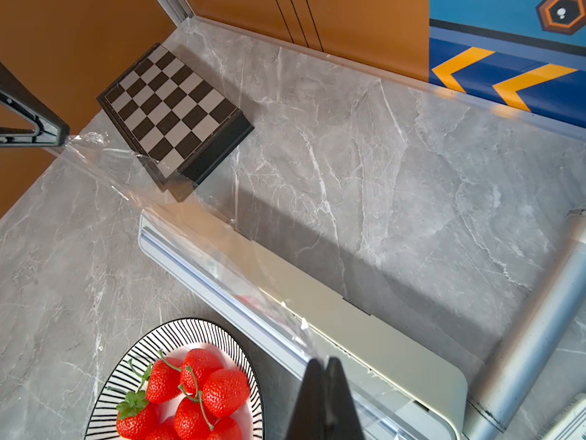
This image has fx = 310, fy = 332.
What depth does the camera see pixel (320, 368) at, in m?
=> roughly 0.090 m
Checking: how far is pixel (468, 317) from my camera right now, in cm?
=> roughly 30.0 cm
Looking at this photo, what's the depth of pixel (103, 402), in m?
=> roughly 0.376 m
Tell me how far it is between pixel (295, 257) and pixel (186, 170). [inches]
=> roughly 8.3 in
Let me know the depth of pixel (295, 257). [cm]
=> roughly 39.5 cm
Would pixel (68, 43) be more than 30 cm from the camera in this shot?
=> yes
